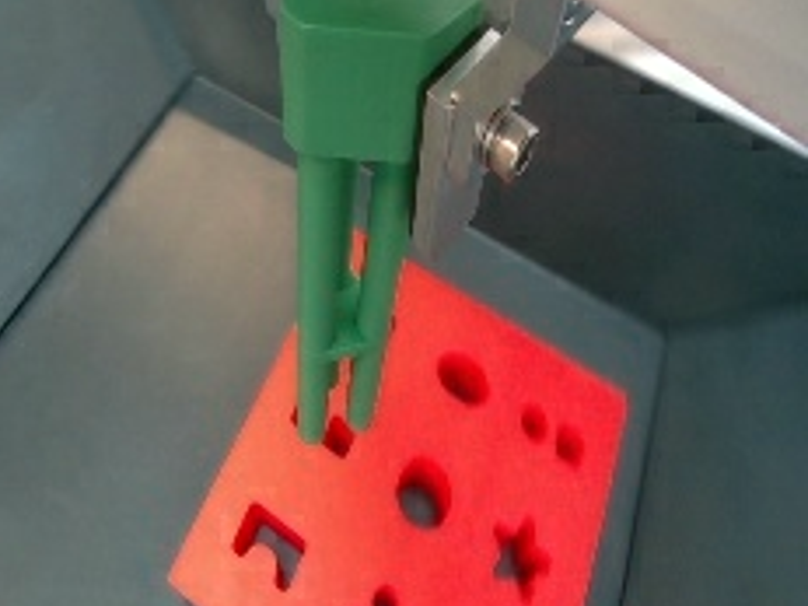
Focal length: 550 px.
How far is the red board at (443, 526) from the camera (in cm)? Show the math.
Physical size ≈ 22.9 cm
Edges: (247, 426), (583, 598)
Apparent size = √((583 - 247)² + (598 - 426)²) = 377 px
Distance = focal length · physical size / apparent size = 550 · 22.9 / 377 = 33.4 cm
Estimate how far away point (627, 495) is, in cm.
40.8
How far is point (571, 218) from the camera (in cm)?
45.4
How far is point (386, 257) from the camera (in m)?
0.160
